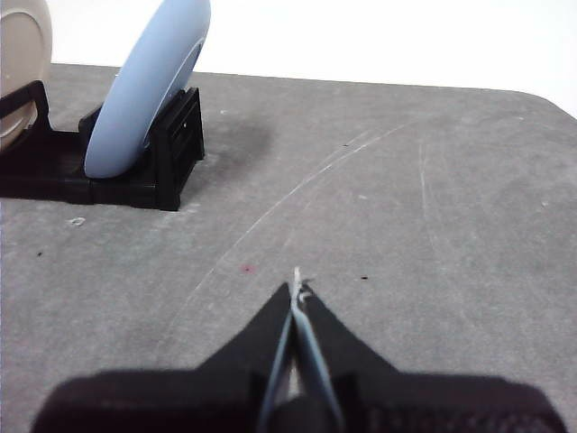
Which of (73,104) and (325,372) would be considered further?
(73,104)

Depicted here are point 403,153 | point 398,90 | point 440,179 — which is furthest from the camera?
point 398,90

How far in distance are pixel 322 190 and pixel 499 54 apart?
1.638ft

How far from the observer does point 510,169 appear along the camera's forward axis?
1.569 ft

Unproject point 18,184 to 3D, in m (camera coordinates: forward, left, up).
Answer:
(0.366, 0.249, 0.028)

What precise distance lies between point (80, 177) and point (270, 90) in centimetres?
38.2

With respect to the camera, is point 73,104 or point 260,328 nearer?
point 260,328

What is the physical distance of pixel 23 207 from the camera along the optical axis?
1.188 ft

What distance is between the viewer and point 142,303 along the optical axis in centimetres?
27.7

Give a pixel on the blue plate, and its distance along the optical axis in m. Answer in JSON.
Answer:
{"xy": [148, 86], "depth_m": 0.287}

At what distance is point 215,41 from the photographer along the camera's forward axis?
2.298 ft

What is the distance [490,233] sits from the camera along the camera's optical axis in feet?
1.211

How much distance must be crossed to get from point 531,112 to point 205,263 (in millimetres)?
593

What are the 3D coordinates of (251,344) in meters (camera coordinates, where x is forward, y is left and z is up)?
(0.089, 0.010, -0.028)

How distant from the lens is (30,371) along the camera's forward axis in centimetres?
23.0

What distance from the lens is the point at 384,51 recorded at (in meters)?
0.706

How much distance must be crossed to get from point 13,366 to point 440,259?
11.88 inches

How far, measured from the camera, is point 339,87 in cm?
70.8
